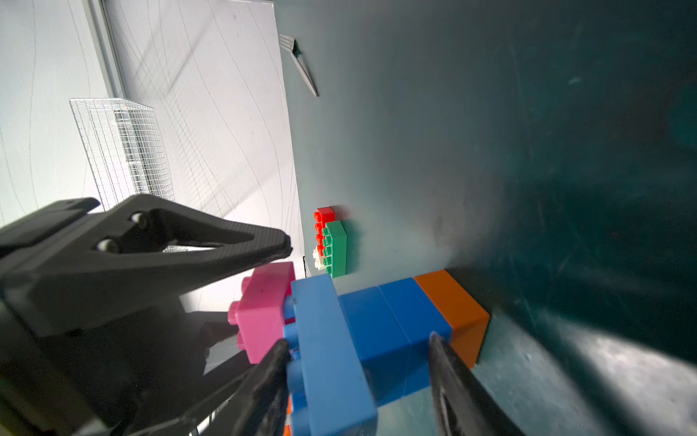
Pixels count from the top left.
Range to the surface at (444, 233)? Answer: ~12.2 cm
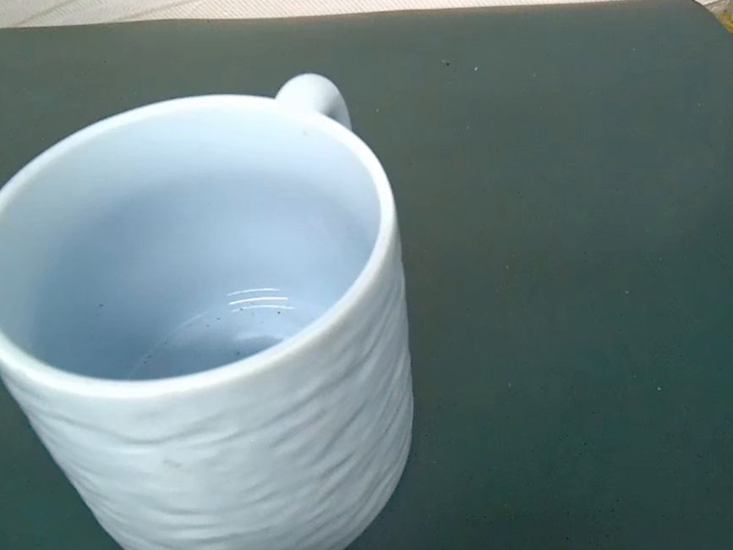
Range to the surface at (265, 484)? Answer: ~12.6 cm
